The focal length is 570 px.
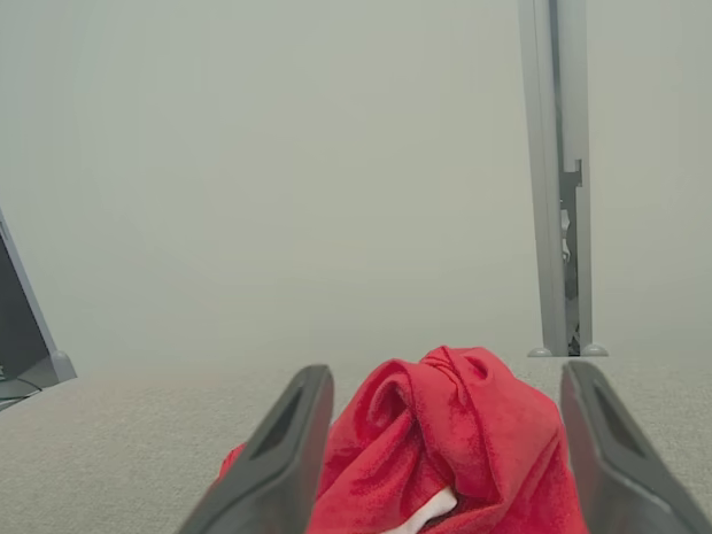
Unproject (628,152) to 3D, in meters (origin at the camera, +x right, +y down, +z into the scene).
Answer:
(0.328, -0.140, 0.664)

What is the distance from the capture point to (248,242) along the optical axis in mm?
923

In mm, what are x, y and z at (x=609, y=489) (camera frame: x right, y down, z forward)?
(35, 31, 72)

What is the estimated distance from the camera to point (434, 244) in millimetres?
797

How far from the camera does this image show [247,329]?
97.9 centimetres

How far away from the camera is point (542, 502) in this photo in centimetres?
24.3

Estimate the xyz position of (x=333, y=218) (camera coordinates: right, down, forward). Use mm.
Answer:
(-30, -68, 850)

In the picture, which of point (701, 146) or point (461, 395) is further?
point (701, 146)

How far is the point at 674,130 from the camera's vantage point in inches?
25.00

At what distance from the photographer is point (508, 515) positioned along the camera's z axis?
0.763 ft

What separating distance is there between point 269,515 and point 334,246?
0.79 metres

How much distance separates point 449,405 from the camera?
237mm

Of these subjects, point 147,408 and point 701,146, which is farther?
point 701,146

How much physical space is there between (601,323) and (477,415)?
57.7cm

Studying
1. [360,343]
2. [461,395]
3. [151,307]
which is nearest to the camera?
[461,395]

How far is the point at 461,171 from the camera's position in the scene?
2.473 ft

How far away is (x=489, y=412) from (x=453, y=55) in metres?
0.58

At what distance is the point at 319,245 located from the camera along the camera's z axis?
87.2 cm

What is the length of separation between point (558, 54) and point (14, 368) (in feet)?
6.02

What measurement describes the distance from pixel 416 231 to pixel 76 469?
51.2 cm

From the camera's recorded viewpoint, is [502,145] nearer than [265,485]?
No

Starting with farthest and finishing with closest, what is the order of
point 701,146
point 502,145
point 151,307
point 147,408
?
point 151,307 > point 502,145 > point 701,146 > point 147,408

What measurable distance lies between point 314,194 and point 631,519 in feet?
2.63
